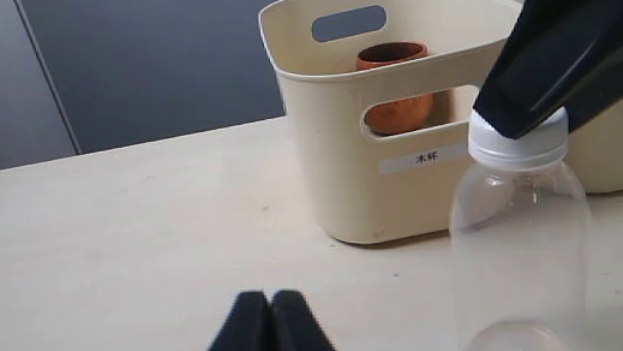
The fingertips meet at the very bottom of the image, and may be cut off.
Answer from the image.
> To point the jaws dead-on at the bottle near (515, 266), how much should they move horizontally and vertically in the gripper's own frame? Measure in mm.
125 mm right, 73 mm down
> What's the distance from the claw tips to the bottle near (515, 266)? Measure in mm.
217 mm
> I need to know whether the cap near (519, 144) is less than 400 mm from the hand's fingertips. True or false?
True
